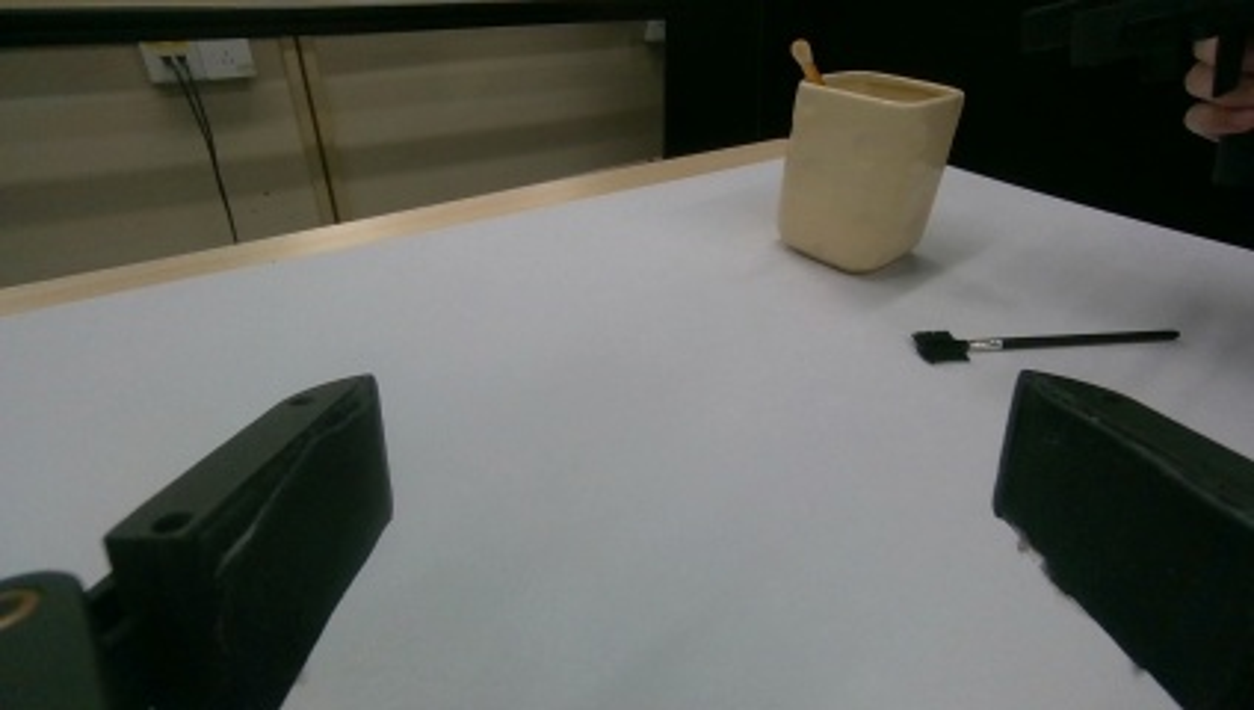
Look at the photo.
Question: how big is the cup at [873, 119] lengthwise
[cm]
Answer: 13.7 centimetres

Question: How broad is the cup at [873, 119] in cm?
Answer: 9.3 centimetres

